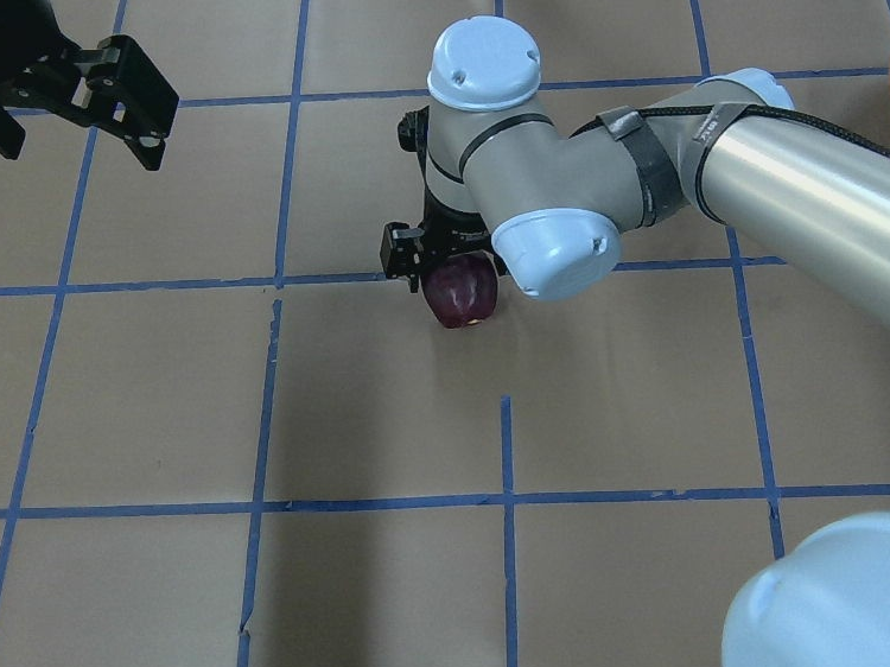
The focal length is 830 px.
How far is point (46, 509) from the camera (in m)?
0.81
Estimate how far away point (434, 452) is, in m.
0.81
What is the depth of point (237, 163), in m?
0.96
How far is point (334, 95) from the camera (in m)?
0.99
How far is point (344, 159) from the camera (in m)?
0.95
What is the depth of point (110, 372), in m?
0.86
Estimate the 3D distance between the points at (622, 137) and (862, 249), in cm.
19.4
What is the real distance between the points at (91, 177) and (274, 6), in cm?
31.0
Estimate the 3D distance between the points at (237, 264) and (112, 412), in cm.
19.7
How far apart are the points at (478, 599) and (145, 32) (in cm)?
79.5
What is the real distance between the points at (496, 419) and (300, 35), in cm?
55.1
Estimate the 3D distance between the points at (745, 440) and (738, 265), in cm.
18.7
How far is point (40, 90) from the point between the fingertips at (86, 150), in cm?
9.0
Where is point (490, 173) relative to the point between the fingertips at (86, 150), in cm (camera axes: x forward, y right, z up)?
3.2, 25.5, -1.1
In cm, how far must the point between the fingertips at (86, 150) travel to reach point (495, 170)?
26.0
